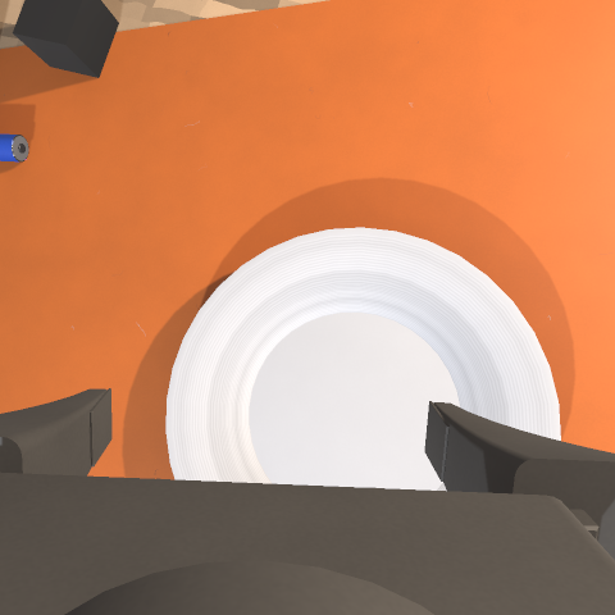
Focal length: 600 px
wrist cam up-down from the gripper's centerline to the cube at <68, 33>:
up: 0.132 m
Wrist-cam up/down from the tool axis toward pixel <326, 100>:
up
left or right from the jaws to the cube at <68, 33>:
left
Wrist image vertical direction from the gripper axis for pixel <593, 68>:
up
